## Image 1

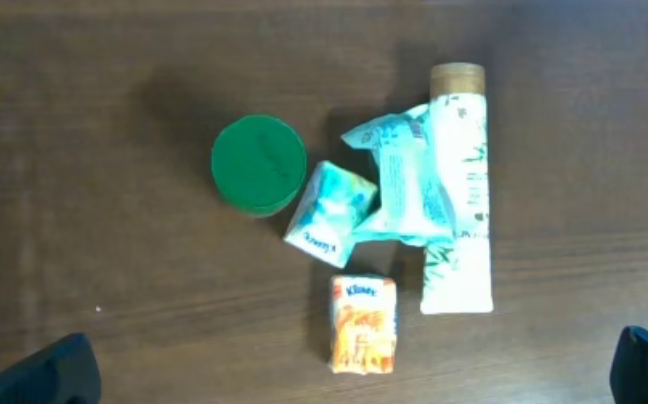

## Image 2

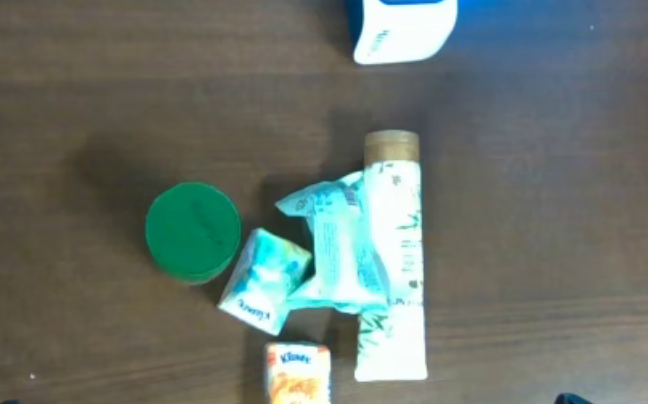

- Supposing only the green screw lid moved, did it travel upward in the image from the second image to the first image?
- Yes.
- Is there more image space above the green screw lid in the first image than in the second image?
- No.
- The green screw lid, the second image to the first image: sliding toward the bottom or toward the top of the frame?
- Toward the top.
